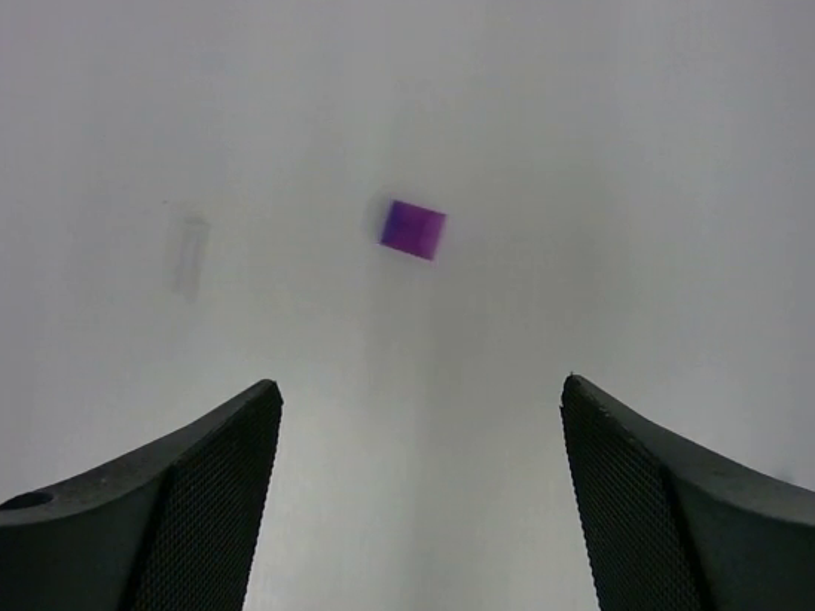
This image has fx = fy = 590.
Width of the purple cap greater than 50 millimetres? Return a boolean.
false

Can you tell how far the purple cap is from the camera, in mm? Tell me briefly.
Roughly 318 millimetres from the viewpoint.

